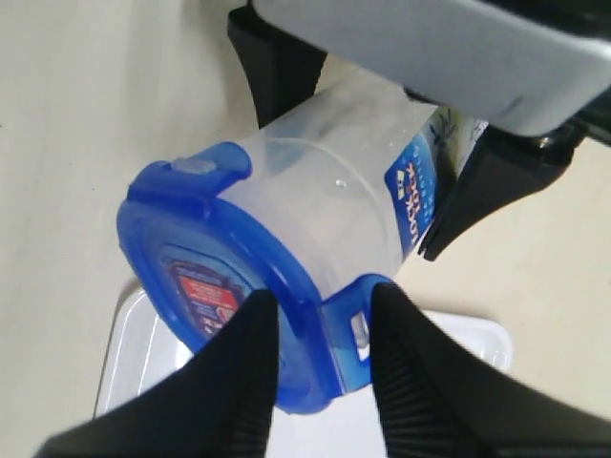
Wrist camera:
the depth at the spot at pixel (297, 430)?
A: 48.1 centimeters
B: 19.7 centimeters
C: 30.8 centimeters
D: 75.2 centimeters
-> C: 30.8 centimeters
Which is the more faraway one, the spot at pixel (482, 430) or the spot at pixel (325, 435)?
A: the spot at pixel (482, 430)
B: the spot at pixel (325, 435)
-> B: the spot at pixel (325, 435)
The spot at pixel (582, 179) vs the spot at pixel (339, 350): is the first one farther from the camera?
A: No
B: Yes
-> B: Yes
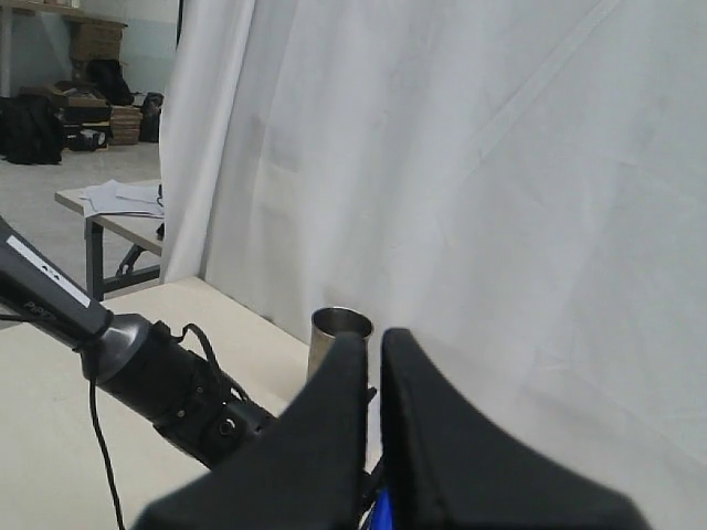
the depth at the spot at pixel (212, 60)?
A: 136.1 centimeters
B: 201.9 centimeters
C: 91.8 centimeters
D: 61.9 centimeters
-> C: 91.8 centimeters
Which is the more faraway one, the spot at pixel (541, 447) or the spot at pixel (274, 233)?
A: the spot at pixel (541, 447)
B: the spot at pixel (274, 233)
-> B: the spot at pixel (274, 233)
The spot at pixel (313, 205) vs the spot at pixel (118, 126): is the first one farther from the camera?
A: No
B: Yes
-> A: No
